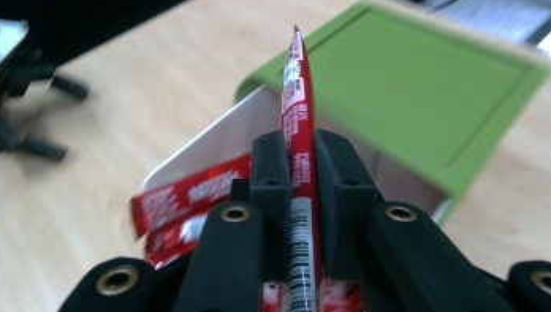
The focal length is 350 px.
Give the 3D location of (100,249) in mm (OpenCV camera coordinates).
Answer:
(-152, 81, 295)

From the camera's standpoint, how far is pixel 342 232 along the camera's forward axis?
79 mm

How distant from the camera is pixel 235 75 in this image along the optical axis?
43.5cm

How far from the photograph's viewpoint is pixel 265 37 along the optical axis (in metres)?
0.483

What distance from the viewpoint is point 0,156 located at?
372mm

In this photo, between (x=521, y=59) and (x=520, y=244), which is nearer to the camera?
(x=521, y=59)

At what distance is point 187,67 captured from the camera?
0.450 meters

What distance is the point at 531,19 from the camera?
147.6 centimetres

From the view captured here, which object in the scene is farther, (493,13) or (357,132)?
(493,13)

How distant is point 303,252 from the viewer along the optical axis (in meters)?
0.082

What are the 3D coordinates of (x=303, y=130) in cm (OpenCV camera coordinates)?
(0.9, -0.8, 11.2)

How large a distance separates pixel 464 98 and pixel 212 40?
37.2 cm

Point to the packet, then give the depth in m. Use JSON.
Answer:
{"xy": [296, 89], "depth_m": 0.132}

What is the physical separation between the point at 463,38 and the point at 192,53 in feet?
1.123

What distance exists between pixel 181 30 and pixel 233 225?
505 millimetres

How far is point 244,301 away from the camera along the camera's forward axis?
51mm

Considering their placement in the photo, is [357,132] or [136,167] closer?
[357,132]

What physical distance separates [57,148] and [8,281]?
0.426 feet

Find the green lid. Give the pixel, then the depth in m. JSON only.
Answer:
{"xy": [421, 84], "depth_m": 0.216}
